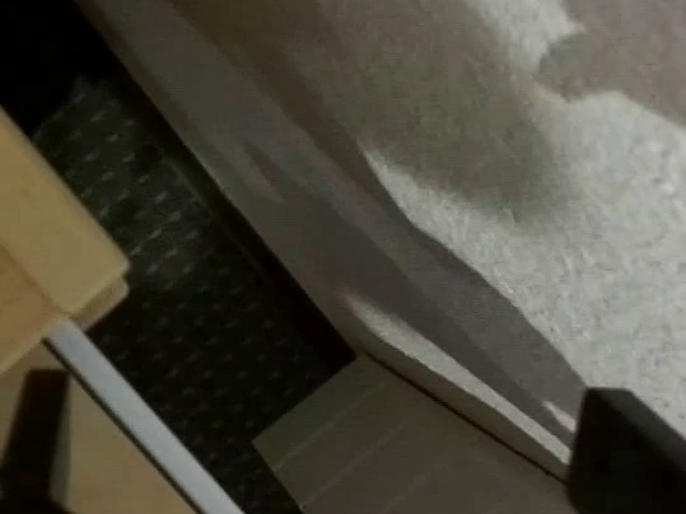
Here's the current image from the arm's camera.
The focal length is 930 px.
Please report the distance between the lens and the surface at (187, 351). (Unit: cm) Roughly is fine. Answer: 91 cm
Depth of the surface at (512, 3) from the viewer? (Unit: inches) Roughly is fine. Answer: 9 in
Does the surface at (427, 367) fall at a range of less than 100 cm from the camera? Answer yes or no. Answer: Yes
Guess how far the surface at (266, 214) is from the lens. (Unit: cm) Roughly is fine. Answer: 73 cm
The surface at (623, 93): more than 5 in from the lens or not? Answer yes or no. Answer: Yes
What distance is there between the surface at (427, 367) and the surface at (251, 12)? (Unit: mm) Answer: 324 mm
